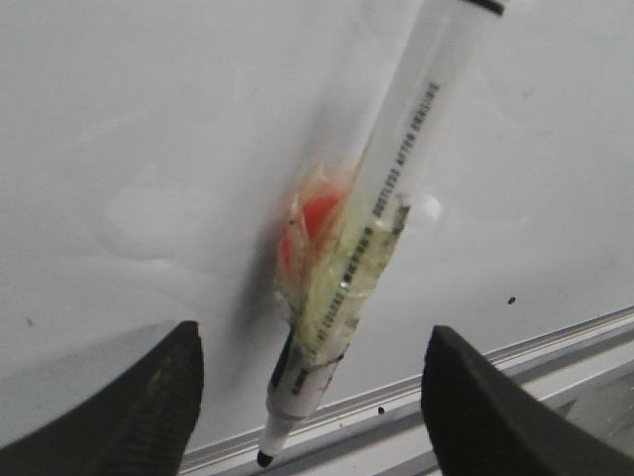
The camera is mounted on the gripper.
<question>Tell me if pixel column 238, row 121 is nearer to the camera than 10 inches. Return a boolean.</question>
<answer>True</answer>
<question>What distance separates pixel column 433, row 244 from the camera? A rough figure will do.</question>
<answer>That's 6 inches.</answer>
<question>camera to pixel column 249, row 240 distance pls
A rough figure will do.</question>
<answer>Estimated at 5 inches.</answer>
<question>What's the depth of pixel column 353, row 357 in this frame? A rough figure will do.</question>
<answer>Estimated at 7 inches.</answer>
<question>Please tell me whether pixel column 90, row 203 or pixel column 607, row 228 is farther from the camera.</question>
<answer>Pixel column 607, row 228 is the farther one.</answer>
<question>Depth of pixel column 500, row 110 from the viewer? A rough figure will do.</question>
<answer>Somewhere near 6 inches.</answer>
<question>Next, the distance between pixel column 353, row 357 and pixel column 433, row 244. A rough figure will do.</question>
<answer>Around 2 inches, point to point.</answer>
